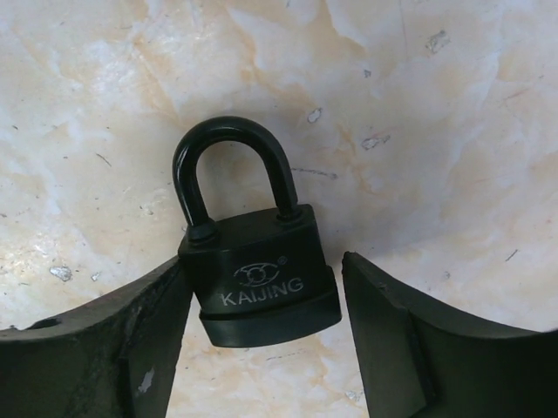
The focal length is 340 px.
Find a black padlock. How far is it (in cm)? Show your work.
Location: (258, 272)
Edges: (209, 119), (280, 342)
Span in pixels = √((280 - 209)² + (342 - 119)²) = 234 px
Physical span ≈ 8.8 cm
Depth = focal length × physical span / span in pixels = 340 × 8.8 / 234 = 12.8 cm
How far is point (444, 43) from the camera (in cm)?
11.3
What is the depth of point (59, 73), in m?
0.113
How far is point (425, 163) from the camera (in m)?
0.134
